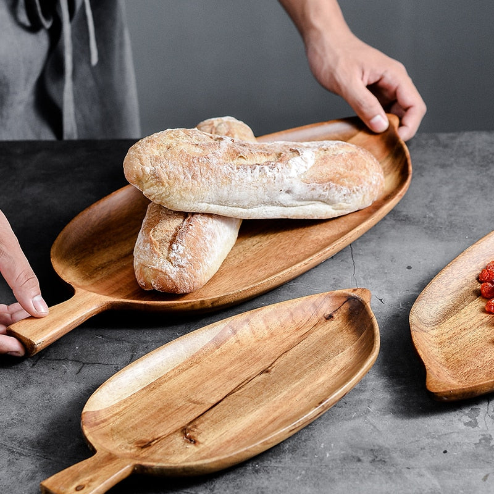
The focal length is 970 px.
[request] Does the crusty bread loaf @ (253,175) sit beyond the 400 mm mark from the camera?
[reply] yes
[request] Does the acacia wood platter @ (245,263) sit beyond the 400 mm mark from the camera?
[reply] yes
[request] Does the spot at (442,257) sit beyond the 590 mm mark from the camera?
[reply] yes
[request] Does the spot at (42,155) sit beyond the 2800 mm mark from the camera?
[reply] no
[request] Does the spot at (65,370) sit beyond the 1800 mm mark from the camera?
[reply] no
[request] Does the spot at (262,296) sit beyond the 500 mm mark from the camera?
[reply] yes
